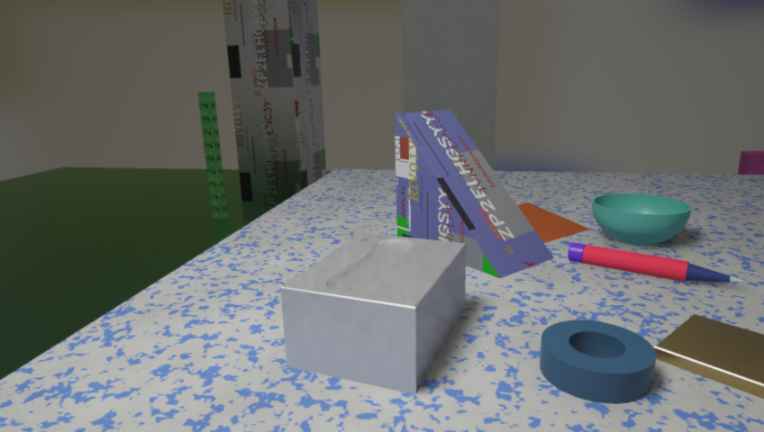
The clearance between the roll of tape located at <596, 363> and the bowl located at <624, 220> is 0.21 m.
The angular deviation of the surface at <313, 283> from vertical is 90°.
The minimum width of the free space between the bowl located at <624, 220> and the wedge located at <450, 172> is 0.08 m.
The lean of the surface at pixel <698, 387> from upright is 90°.
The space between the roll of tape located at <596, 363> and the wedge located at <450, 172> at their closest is 0.12 m.
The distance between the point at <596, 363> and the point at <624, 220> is 0.27 m.
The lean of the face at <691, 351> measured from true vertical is 90°.
